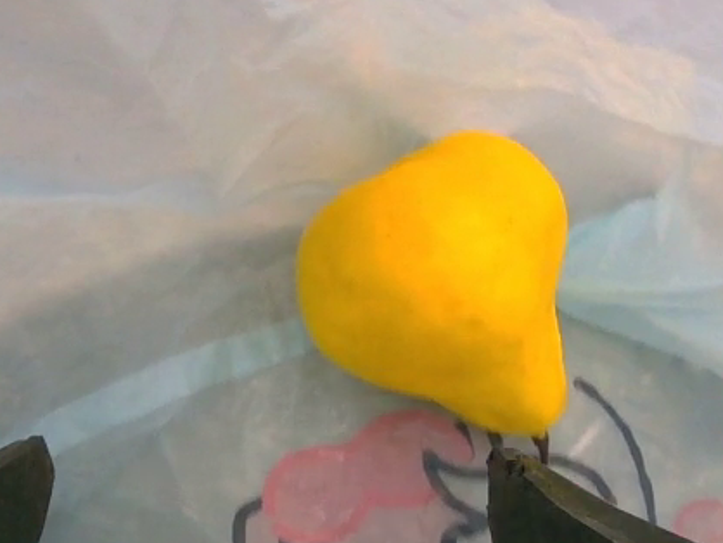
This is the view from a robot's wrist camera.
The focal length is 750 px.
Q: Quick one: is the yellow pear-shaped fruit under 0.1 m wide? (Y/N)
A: Y
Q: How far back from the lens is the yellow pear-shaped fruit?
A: about 0.177 m
